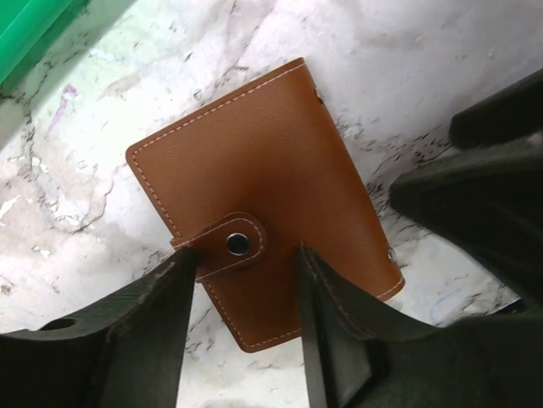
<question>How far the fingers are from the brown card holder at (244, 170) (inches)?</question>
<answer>roughly 1.3 in</answer>
